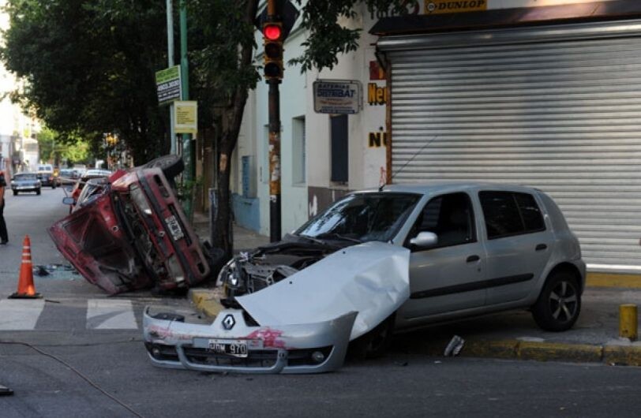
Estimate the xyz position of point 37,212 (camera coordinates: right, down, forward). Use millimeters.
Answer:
(-11502, 144, 36219)

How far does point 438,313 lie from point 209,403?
9.05ft

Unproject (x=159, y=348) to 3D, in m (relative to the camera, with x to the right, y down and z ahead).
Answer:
(-1.41, 1.22, 7.78)

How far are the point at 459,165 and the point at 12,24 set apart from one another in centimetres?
2079

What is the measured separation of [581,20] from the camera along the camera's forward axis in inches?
522

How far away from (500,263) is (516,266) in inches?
10.4

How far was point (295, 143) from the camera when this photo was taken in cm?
2020

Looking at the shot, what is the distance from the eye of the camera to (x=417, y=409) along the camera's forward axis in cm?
649

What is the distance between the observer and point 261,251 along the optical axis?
28.1 feet

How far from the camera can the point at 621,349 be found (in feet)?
28.0

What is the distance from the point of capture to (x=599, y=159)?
13.6 m

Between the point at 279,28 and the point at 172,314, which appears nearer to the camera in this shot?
the point at 172,314

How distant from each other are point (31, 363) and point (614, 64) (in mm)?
9464

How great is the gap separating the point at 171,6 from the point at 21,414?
14955 millimetres

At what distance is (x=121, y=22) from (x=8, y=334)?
18.4m

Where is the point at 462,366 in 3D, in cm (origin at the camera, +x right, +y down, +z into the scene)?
(133, 148, 836)

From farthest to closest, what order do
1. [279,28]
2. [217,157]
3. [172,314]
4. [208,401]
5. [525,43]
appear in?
[217,157], [525,43], [279,28], [172,314], [208,401]

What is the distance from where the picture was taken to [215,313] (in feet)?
35.1

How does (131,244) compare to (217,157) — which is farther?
(217,157)

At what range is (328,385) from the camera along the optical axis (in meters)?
7.21

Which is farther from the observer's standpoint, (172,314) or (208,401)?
(172,314)

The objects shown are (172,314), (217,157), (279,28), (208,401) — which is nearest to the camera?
(208,401)

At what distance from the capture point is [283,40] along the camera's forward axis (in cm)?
1198
